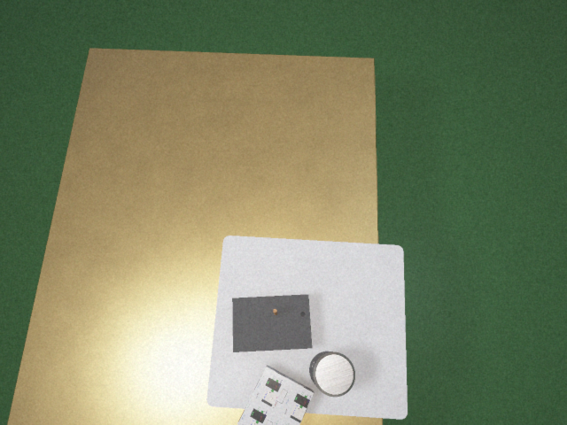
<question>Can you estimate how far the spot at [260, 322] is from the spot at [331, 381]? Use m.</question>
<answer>Approx. 0.156 meters.</answer>
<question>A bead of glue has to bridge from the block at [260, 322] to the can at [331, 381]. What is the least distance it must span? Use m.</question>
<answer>Approx. 0.016 meters.</answer>
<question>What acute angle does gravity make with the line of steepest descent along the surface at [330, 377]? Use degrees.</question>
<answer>Approx. 90 degrees.</answer>
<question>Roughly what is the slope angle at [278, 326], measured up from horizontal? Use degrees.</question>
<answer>Approx. 0 degrees.</answer>
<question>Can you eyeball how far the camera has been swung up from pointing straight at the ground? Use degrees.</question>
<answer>Approx. 18 degrees.</answer>
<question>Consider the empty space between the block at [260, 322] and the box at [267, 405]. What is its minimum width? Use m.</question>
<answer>Approx. 0.025 meters.</answer>
